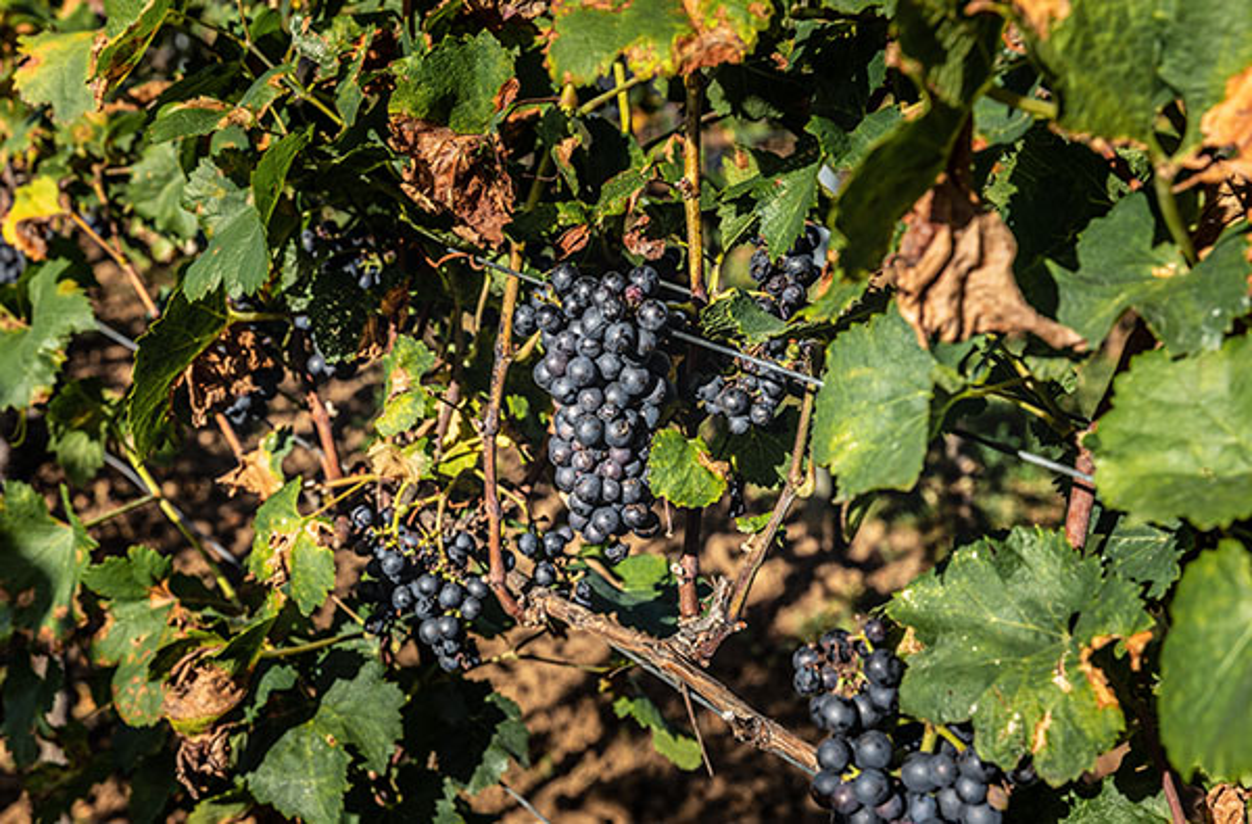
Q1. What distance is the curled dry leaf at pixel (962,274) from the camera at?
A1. 49.2 cm

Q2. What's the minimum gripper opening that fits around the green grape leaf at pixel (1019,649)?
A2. 10.3 cm

